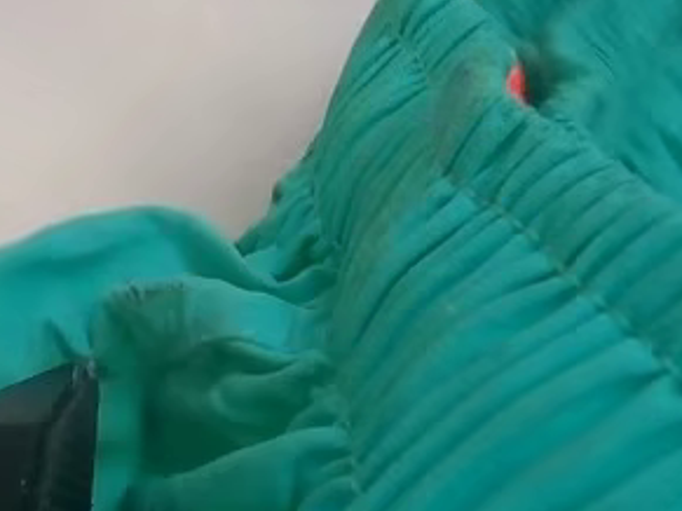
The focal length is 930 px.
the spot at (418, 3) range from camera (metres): 0.138
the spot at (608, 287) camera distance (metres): 0.071
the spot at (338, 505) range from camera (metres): 0.069
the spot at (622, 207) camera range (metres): 0.073
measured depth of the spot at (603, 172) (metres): 0.077
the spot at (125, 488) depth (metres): 0.100
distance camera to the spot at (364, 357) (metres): 0.079
